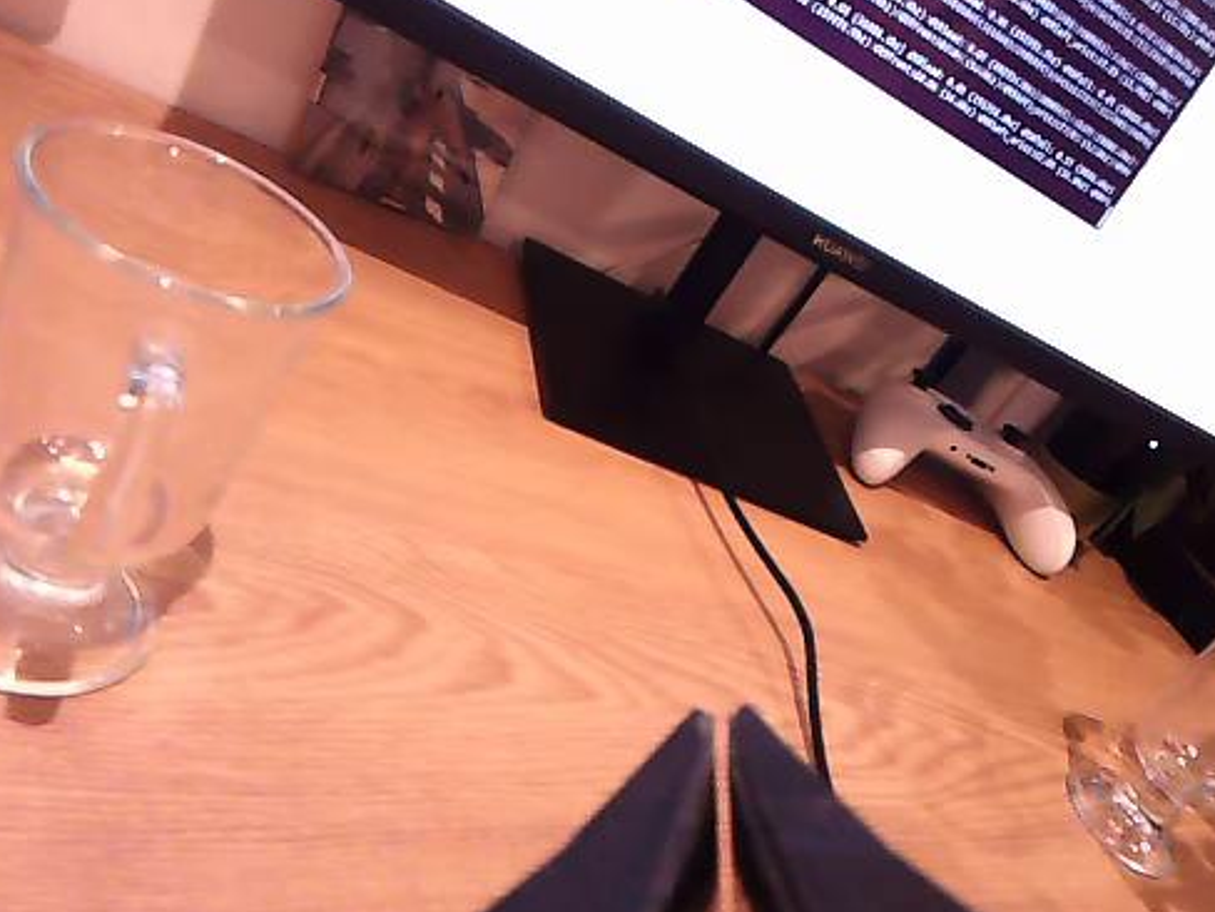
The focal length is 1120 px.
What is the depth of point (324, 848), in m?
0.263
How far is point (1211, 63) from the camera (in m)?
0.510
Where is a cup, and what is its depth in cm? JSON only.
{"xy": [163, 290], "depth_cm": 19.6}
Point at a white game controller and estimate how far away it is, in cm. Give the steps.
Position in the image: (905, 419)
Opposite edges: (859, 416), (1075, 530)
Size in pixels = √((1075 - 859)² + (530 - 416)²) = 244 px
Real size ≈ 15.2 cm
Distance = focal length · real size / size in pixels = 1120 · 15.2 / 244 = 69.8 cm
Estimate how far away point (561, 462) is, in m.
0.465
